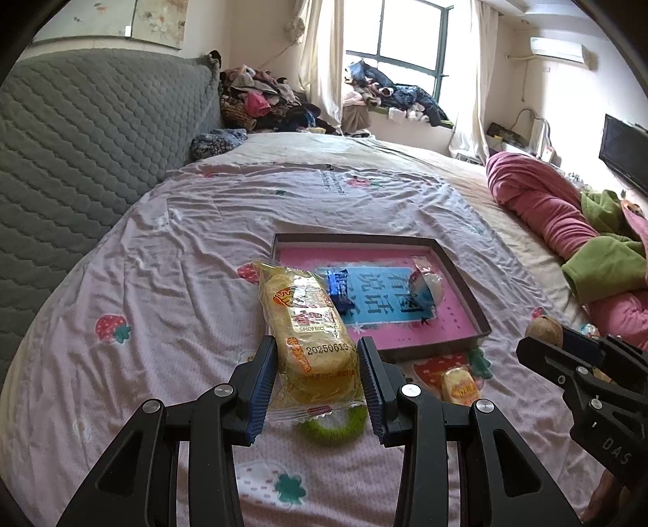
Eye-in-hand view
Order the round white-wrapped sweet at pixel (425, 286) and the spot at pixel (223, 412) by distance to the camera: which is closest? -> It looks like the spot at pixel (223, 412) is nearer.
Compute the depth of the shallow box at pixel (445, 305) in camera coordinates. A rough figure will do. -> About 0.36 meters from the camera.
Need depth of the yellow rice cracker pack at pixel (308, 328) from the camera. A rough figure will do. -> Estimated at 0.12 meters.
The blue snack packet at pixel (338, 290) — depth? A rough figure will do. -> That's 0.34 meters.
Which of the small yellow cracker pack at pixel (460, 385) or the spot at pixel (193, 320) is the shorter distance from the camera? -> Pretty sure it's the small yellow cracker pack at pixel (460, 385).
